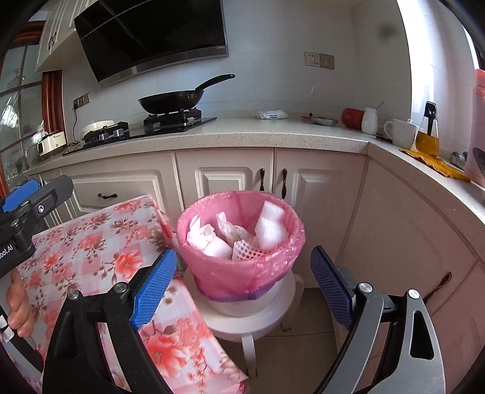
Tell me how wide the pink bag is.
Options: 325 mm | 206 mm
206 mm

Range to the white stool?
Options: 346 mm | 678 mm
346 mm

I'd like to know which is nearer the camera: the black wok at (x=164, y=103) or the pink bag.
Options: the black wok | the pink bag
the pink bag

